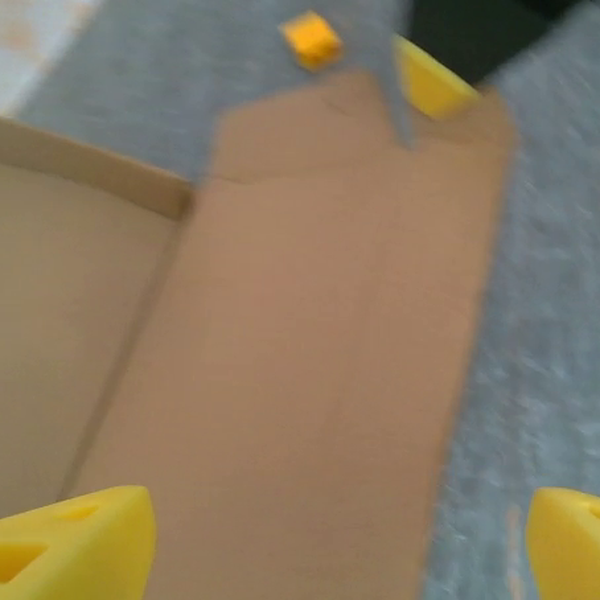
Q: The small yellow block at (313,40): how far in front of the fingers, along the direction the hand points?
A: 41cm
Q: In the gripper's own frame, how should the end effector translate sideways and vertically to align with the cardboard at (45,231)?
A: Left 21cm / down 3cm
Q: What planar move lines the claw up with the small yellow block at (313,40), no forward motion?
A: Left 2cm / up 9cm
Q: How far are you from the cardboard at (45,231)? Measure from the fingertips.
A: 35cm
